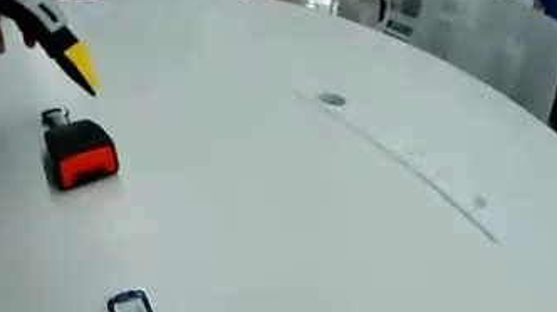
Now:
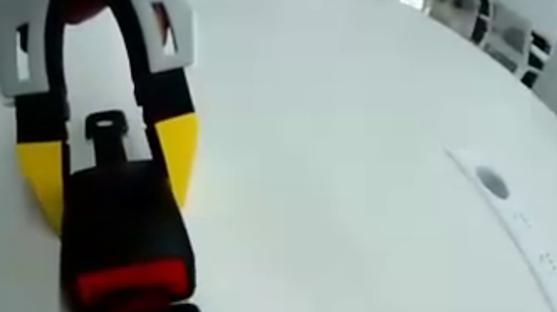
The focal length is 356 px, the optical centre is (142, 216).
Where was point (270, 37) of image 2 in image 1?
[161, 50]
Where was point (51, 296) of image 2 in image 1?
[39, 189]
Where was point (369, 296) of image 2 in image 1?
[225, 158]
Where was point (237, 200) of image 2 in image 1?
[138, 133]
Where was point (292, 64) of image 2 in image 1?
[175, 63]
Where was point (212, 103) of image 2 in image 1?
[119, 94]
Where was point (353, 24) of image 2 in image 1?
[231, 27]
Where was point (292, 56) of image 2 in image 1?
[176, 58]
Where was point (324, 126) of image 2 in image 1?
[195, 92]
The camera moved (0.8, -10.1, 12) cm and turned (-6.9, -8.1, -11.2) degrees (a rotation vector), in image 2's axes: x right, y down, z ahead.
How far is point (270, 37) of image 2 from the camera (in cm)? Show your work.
Match in image 1: (161, 50)
Lens distortion: too large to triangulate
Depth by eye ≈ 36.3 cm
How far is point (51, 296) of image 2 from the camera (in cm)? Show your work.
Match in image 1: (39, 189)
Lens distortion: small
Corrected for the turn = (39, 189) rotated by (6.9, 8.1, 11.2) degrees = (101, 132)
Parallax in y = 132 − 296 = -164 px
Pixels from centre = 132 − 216 = -84 px
Depth = (focal length × move down − pixels from centre × move ahead) / parallax = (356 × (-10.1) − (-84) × 12) / (-164) = (-3595.6 − (-1008)) / (-164) = -2587.6 / (-164) = 15.8 cm
